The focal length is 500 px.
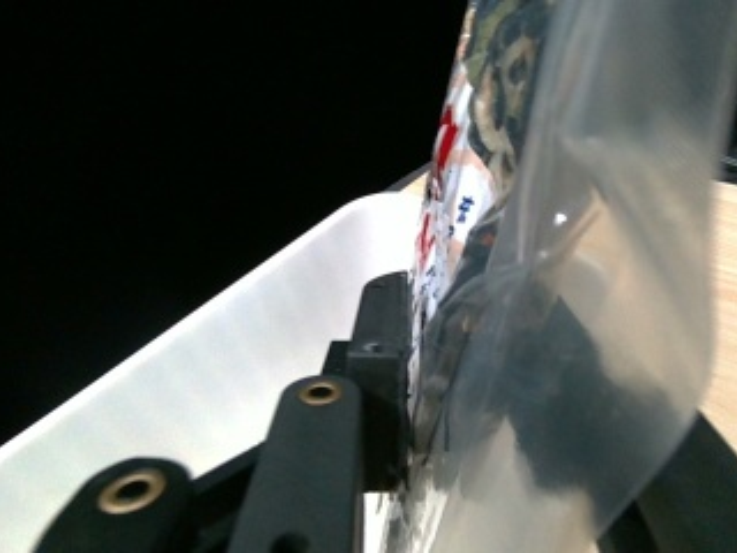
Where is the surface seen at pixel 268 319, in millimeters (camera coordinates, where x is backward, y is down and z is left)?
(-234, 20, 45)

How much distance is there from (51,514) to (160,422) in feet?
0.15

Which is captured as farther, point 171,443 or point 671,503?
point 171,443

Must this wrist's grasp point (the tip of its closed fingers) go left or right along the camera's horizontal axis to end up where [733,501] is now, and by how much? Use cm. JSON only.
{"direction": "right", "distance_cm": 2.3}

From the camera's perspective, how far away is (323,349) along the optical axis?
0.26m

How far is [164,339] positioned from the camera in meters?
0.20

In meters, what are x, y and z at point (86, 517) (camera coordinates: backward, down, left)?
(-0.056, 0.026, 0.030)

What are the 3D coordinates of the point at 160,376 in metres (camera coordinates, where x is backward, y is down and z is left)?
(-0.204, 0.040, 0.082)

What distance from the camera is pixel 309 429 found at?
67mm

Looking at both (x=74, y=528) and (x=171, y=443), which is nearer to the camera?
(x=74, y=528)

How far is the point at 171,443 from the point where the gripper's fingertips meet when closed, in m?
0.16

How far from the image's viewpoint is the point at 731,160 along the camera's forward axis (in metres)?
1.42

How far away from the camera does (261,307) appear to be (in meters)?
0.23

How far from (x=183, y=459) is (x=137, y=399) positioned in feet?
0.13

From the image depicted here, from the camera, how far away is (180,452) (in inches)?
8.63

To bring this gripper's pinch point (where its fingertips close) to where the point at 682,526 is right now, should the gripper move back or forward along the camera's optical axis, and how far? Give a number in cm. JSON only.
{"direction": "back", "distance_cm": 6.2}

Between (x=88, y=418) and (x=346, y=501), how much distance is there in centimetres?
16.9

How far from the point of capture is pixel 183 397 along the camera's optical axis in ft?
0.70

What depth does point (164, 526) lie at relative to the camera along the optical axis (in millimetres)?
55

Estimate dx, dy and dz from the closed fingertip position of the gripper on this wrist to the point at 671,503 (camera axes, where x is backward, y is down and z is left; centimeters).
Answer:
(5.8, 1.9, -1.7)

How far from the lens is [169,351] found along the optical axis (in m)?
0.20

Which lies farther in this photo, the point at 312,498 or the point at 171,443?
the point at 171,443

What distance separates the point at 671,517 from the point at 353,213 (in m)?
0.22

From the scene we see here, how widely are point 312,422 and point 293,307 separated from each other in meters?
0.18
